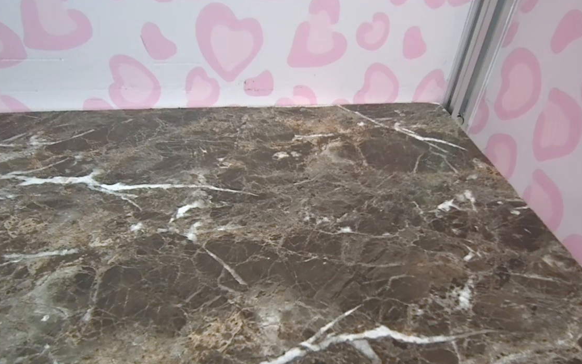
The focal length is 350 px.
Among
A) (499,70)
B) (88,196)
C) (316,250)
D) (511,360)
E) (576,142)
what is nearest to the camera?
(511,360)

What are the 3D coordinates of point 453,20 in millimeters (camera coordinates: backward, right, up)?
(-438, 195, 177)

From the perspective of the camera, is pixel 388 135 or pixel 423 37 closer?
pixel 388 135

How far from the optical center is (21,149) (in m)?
0.34

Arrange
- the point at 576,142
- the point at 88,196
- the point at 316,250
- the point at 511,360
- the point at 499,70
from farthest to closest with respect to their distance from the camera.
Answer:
the point at 499,70, the point at 576,142, the point at 88,196, the point at 316,250, the point at 511,360

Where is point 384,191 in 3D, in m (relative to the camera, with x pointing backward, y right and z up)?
(-0.310, 0.084, -0.009)

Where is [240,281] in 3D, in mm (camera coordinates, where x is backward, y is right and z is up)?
(-231, -34, -64)

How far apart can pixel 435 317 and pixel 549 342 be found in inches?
2.74

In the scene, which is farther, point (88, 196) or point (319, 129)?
point (319, 129)

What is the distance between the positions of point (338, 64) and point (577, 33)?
0.778 ft

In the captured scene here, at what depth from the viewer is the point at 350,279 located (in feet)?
0.77

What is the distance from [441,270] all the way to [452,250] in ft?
0.07

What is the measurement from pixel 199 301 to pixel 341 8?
342 millimetres

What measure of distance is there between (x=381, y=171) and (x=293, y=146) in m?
0.09

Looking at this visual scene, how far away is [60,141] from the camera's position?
359 millimetres

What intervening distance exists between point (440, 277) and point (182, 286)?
0.18m

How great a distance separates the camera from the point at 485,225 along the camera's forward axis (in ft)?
0.91

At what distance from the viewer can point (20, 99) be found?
1.420 ft

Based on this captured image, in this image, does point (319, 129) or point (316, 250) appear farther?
point (319, 129)

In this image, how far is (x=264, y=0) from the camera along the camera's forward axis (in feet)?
1.34

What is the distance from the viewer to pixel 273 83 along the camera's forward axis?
0.45 metres

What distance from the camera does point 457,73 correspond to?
0.46 meters

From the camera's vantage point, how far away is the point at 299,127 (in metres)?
0.39
